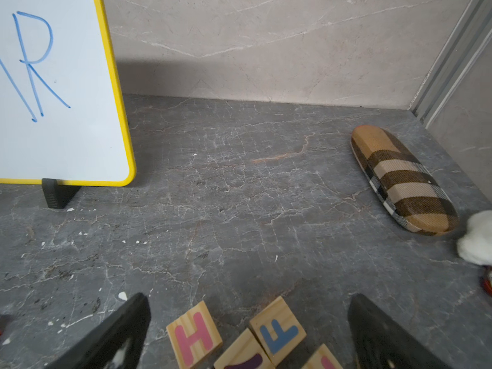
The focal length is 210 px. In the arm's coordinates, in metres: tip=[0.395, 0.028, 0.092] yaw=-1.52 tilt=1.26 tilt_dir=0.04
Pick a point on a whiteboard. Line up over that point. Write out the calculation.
Whiteboard: at (49, 126)
Where the gripper would land: (250, 338)
Error right in the image ≈ -0.203 m
Error up in the image ≈ 0.147 m
Image right, in the arm's axes = (cos(yaw), sin(yaw)) = (cos(-1.52), sin(-1.52)) = (0.051, -0.999)
Image up, in the arm's axes = (-sin(yaw), cos(yaw)) = (0.999, 0.051)
Move = error right · image right + error up · image up = -0.203 · (0.051, -0.999) + 0.147 · (0.999, 0.051) = (0.136, 0.210) m
Target = tip + move = (0.395, 0.028) + (0.136, 0.210) = (0.531, 0.238) m
Length of the move = √(0.136² + 0.210²) = 0.250 m
Lined up to begin with (within 0.02 m)? 0.250 ≥ 0.02, so no
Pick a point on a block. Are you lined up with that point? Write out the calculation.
Block: at (194, 337)
Where the gripper would land: (250, 338)
Error right in the image ≈ -0.039 m
Error up in the image ≈ 0.000 m
Image right, in the arm's axes = (cos(yaw), sin(yaw)) = (cos(-1.52), sin(-1.52)) = (0.051, -0.999)
Image up, in the arm's axes = (-sin(yaw), cos(yaw)) = (0.999, 0.051)
Move = error right · image right + error up · image up = -0.039 · (0.051, -0.999) + 0.000 · (0.999, 0.051) = (-0.002, 0.039) m
Target = tip + move = (0.395, 0.028) + (-0.002, 0.039) = (0.393, 0.067) m
Length of the move = √((-0.002)² + 0.039²) = 0.039 m
Lined up (within 0.02 m)? 0.039 ≥ 0.02, so no
